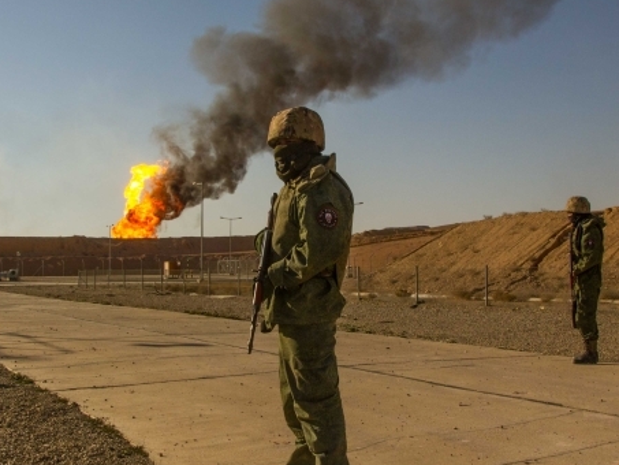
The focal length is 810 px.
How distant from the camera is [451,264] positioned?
43.8 metres

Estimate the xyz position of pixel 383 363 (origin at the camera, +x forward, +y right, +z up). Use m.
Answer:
(9.57, 0.87, -1.54)

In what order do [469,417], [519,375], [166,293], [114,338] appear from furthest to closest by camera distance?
[166,293] → [114,338] → [519,375] → [469,417]

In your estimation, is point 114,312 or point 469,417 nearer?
point 469,417

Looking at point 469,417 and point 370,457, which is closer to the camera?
point 370,457

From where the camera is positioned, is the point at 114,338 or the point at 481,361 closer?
the point at 481,361

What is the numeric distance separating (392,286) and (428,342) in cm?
2736

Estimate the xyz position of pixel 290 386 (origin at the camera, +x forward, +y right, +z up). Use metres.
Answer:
(4.21, -0.10, -0.80)

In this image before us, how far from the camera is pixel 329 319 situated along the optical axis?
4076 mm

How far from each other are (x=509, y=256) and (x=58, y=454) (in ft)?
122

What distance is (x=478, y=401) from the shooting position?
690 centimetres

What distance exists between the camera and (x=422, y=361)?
381 inches

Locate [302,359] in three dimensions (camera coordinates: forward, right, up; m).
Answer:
(4.06, -0.04, -0.64)

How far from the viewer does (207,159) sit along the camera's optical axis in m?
42.3

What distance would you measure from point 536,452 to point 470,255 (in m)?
39.4

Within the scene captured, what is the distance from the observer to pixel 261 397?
7228 mm

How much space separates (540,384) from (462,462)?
321cm

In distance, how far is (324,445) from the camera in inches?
156

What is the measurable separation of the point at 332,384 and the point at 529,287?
30091 millimetres

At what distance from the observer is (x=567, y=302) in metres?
23.4

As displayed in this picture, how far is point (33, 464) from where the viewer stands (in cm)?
481

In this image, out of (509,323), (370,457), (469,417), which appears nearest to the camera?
(370,457)

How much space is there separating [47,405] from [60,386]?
1.21 meters
